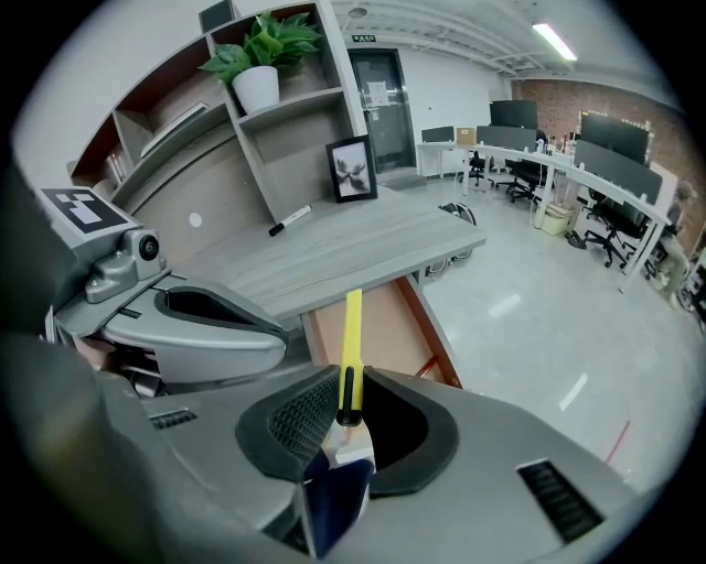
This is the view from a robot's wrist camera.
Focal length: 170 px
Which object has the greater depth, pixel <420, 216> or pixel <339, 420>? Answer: pixel <420, 216>
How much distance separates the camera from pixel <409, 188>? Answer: about 264.4 cm
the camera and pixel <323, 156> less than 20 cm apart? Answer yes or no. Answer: no
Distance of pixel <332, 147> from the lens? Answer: about 33.9 cm
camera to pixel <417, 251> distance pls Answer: about 19.6 cm
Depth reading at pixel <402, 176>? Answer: about 267.6 cm
